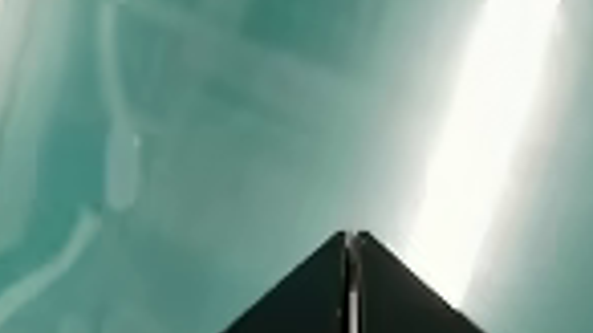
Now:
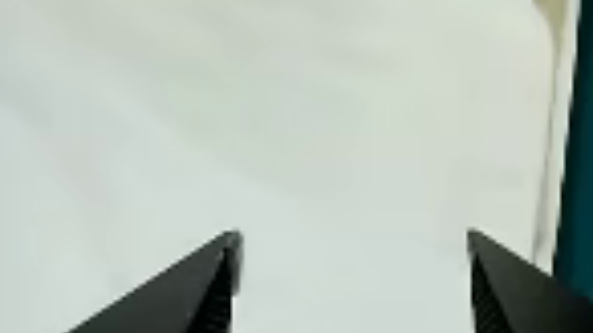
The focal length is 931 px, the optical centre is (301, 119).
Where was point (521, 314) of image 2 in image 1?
on the gripper
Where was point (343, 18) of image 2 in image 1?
out of view
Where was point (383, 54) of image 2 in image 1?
out of view
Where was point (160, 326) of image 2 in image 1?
on the gripper
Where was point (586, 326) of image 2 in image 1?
on the gripper
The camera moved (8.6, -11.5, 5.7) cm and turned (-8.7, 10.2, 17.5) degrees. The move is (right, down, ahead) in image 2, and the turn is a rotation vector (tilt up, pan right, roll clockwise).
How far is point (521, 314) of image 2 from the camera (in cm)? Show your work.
Match in image 1: it moves with the camera, so can't triangulate
Depth by eye ≈ 13.0 cm
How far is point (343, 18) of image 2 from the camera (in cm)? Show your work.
Match in image 1: out of view, so can't triangulate
Depth by eye ≈ 29.8 cm
